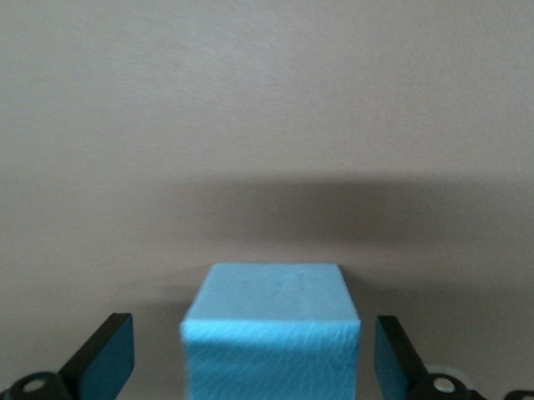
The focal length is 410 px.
How far from the tips of my gripper is the blue block @ (270, 338)? [mm] Roughly is fine. Digits only. 36
